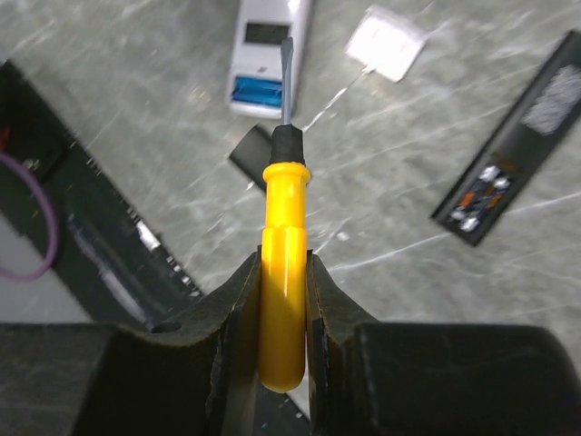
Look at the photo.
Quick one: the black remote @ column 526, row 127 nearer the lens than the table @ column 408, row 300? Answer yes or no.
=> Yes
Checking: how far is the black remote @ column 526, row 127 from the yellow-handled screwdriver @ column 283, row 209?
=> 0.202 metres
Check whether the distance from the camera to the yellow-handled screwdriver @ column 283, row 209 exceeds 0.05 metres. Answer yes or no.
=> Yes
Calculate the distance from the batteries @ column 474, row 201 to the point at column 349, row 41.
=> 0.152 metres
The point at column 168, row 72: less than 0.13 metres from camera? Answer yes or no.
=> No
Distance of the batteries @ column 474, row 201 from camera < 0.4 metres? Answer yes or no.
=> Yes
